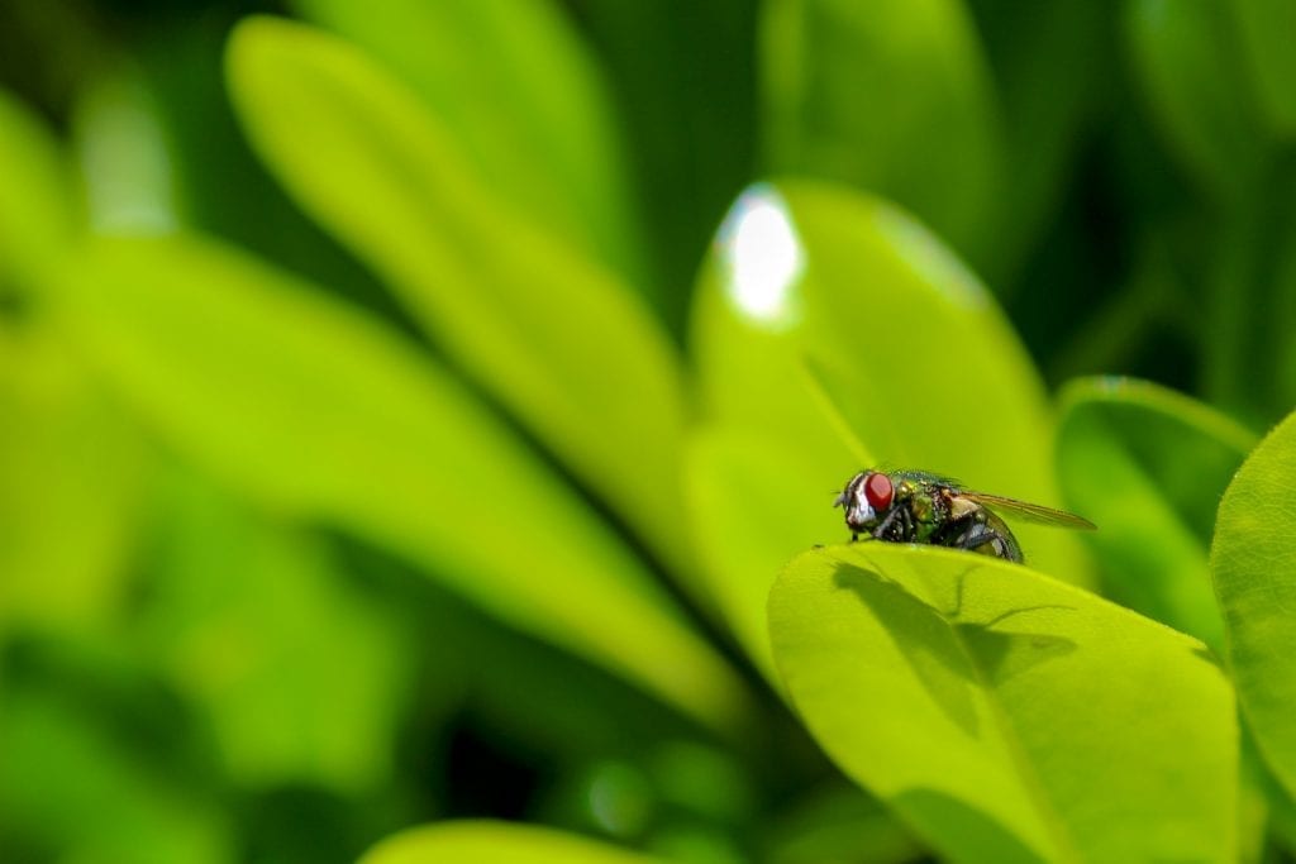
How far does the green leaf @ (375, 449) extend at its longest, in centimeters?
Approx. 3.2 centimetres
